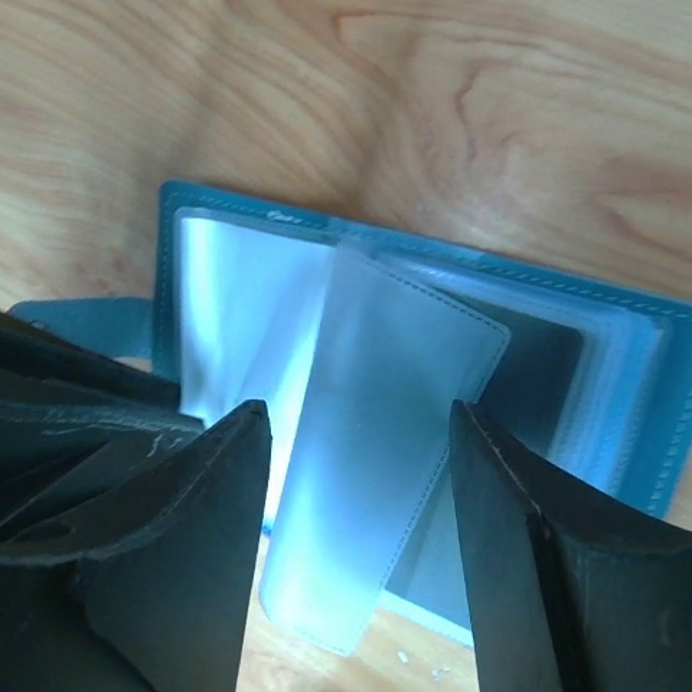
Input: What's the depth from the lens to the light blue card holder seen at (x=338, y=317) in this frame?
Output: Roughly 0.159 metres from the viewpoint.
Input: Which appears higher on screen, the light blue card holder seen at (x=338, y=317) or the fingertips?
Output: The light blue card holder seen at (x=338, y=317) is higher in the picture.
